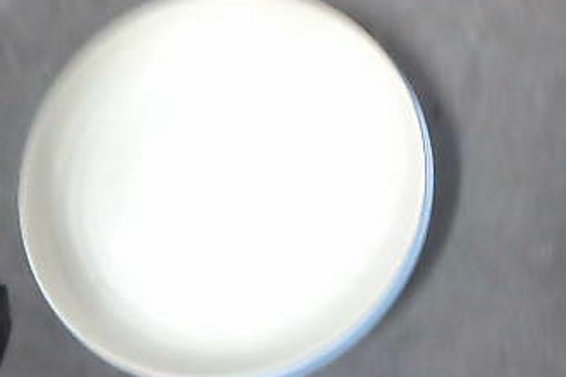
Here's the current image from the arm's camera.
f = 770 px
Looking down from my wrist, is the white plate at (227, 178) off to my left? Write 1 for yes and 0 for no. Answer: 1
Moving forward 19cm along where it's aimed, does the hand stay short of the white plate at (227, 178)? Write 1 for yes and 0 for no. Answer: 1
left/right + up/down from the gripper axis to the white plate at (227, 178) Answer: 3.4cm to the left / 10.4cm down
